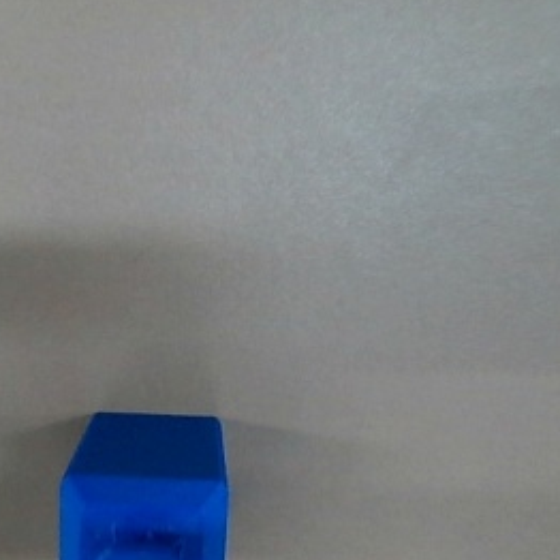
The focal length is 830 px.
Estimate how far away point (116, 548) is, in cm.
22.6
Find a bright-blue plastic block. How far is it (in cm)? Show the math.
Location: (144, 486)
Edge pixels: (61, 519), (228, 526)
Apparent span = √((228 − 61)² + (526 − 519)²) = 167 px
Real span ≈ 4.6 cm
Distance from the camera = focal length × real span ÷ apparent span = 830 × 4.6 ÷ 167 = 22.9 cm
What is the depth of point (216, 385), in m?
0.290
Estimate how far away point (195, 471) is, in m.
0.238
